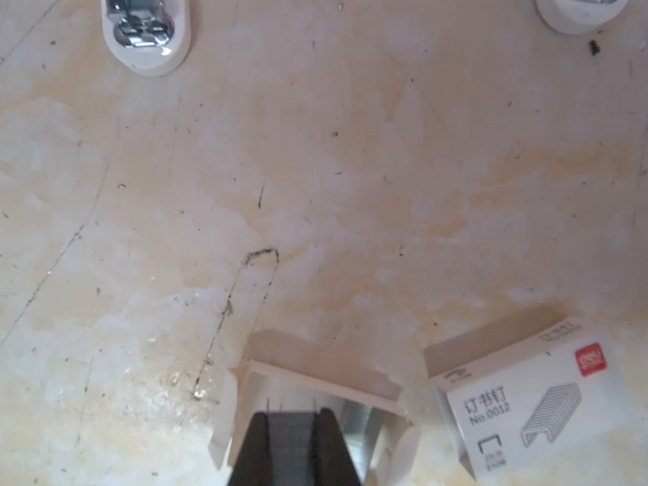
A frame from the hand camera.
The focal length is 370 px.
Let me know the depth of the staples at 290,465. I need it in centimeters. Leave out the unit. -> 7.6
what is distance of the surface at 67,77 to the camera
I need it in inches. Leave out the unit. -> 4.6
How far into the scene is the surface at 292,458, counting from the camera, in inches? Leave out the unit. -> 3.0
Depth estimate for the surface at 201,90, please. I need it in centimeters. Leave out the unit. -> 12.2
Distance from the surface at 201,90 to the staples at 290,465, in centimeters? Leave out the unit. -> 10.9
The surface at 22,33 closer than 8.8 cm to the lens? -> No
